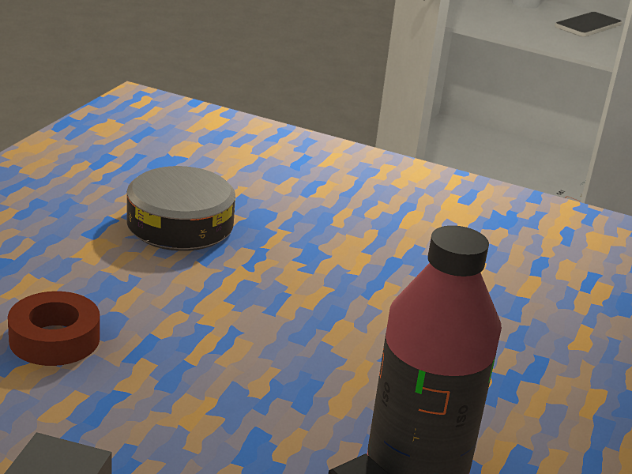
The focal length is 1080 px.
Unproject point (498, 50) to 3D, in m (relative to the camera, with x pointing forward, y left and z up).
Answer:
(2.276, -0.385, 0.395)

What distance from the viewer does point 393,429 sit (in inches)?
23.25

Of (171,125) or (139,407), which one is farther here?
(171,125)

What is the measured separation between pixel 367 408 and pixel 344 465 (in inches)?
3.65

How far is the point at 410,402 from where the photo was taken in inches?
22.67

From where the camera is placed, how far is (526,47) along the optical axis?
75.45 inches

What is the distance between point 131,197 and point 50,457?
1.016 feet

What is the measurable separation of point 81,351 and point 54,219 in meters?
0.189

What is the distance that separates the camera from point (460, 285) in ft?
1.816

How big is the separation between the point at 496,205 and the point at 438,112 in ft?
4.825

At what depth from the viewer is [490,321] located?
1.853 ft

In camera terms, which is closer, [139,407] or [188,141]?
[139,407]

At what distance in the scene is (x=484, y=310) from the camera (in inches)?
22.09

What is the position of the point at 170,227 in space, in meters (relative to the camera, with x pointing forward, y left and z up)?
(0.816, 0.111, 0.007)

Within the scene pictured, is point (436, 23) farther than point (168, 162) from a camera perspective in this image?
Yes

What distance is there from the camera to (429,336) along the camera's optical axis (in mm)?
556

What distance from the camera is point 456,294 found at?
553mm
